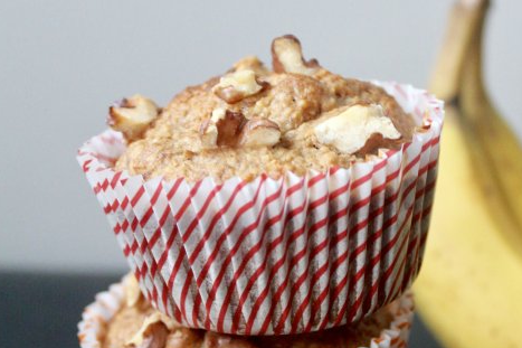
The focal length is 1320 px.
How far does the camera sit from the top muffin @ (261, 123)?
Its depth is about 247 millimeters.
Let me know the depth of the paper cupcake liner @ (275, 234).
I'd estimate 247 millimeters.
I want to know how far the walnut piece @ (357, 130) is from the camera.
Approximately 250 millimeters.
